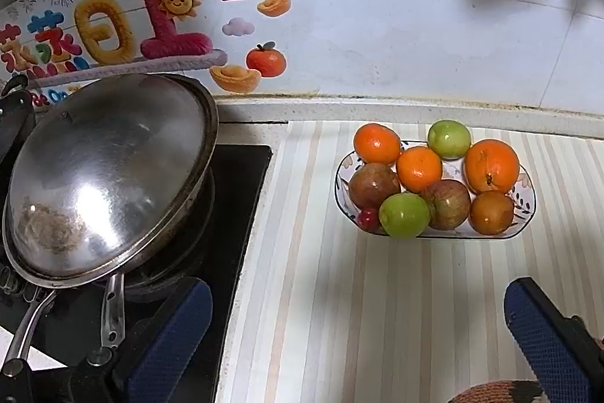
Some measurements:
1. Suppose the right side of the image were blacked out. Would the green apple be hidden?
1: yes 2: no
1
2. In a mirrored, selfie-style preview of this shot, which way from the small red fruit at column 369, row 218 is the big orange at column 491, row 166: left or right?
1: right 2: left
2
3. When the domed steel lid is dragged toward the photo's centre, which side of it trails, right or left?
1: left 2: right
1
4. Hit the smaller orange at column 418, row 168 from its left side, as seen in the image: would it move toward the picture's middle?
1: yes 2: no
2
